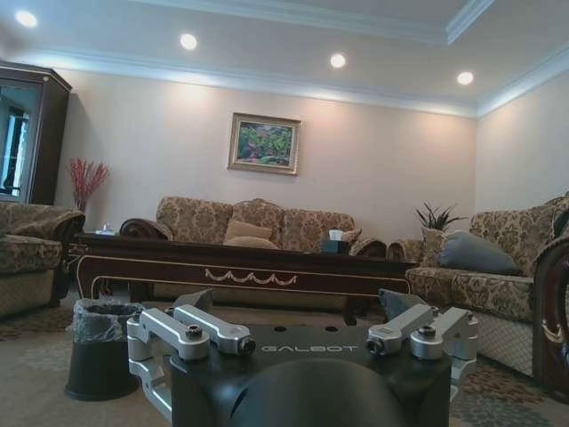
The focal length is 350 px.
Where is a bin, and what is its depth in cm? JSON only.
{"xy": [100, 360], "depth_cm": 108.4}
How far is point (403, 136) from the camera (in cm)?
420.0
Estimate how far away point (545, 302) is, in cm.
143.1
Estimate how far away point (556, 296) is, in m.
1.402
